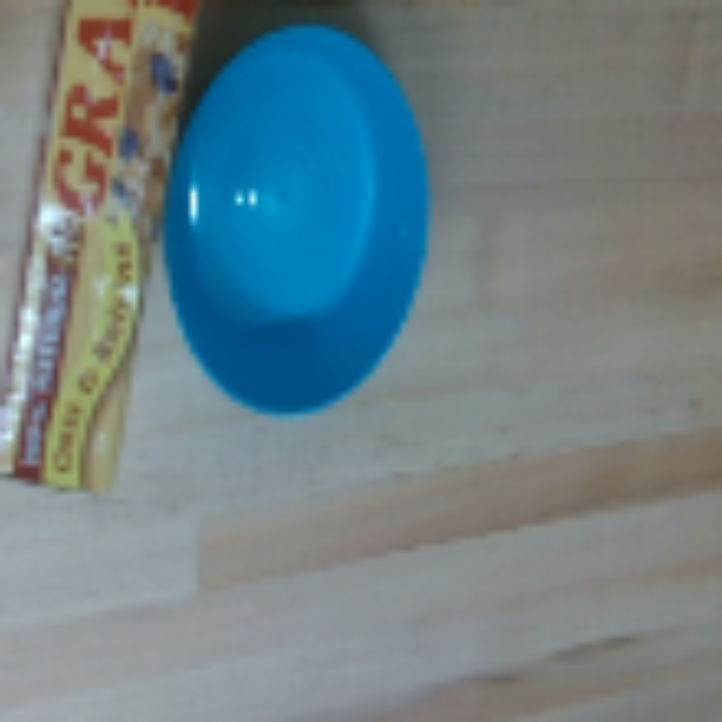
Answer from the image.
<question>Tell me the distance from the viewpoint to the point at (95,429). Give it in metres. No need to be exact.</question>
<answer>0.26 metres.</answer>
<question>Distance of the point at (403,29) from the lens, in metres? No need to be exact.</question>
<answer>0.38 metres.</answer>
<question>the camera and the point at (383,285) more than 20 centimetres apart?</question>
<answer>Yep.</answer>
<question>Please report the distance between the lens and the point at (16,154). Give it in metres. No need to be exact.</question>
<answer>0.34 metres.</answer>
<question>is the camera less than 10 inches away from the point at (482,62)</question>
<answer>Nope.</answer>
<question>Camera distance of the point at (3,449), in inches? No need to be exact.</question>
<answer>10 inches.</answer>
